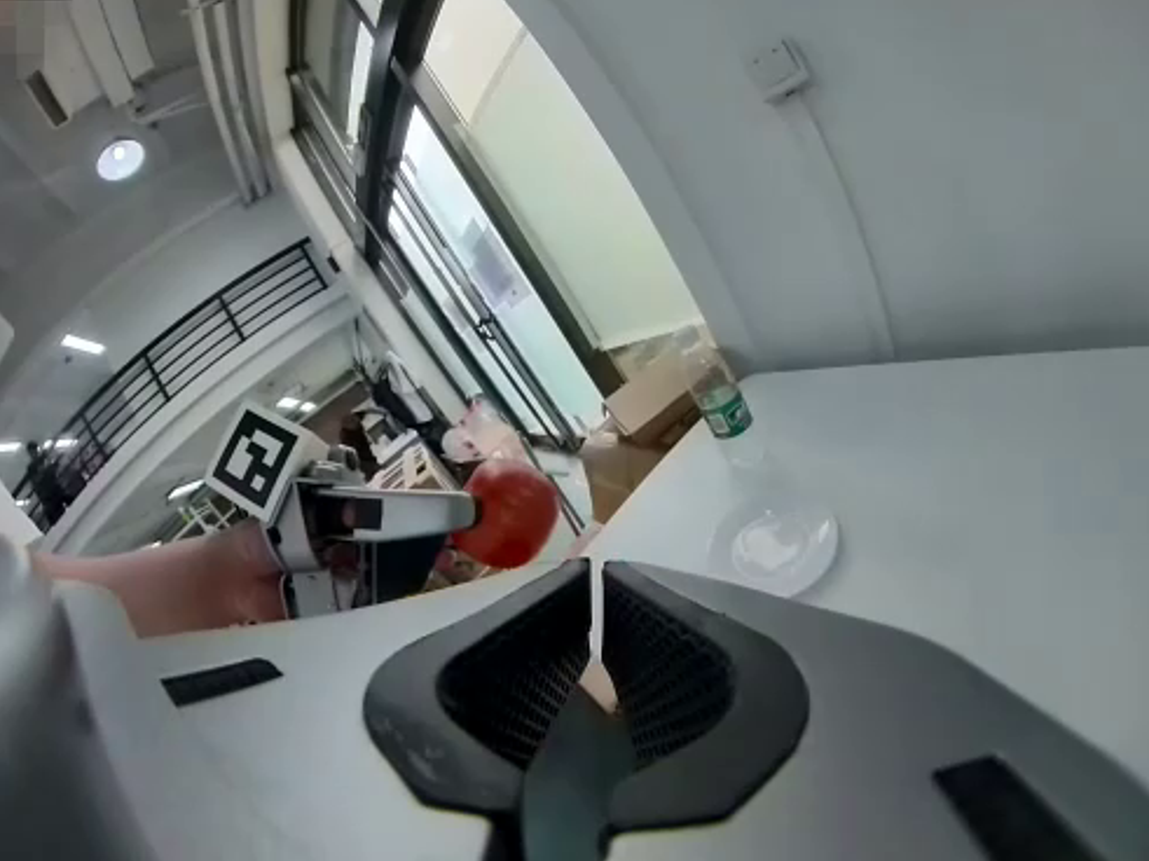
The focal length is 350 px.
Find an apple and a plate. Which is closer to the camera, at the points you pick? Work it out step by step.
Apple: at (511, 515), depth ≈ 22.1 cm
Plate: at (775, 543), depth ≈ 35.0 cm
Depths: 22.1 < 35.0
Closer: apple
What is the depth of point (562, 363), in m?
1.857
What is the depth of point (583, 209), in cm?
116.2
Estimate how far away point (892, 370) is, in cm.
45.2
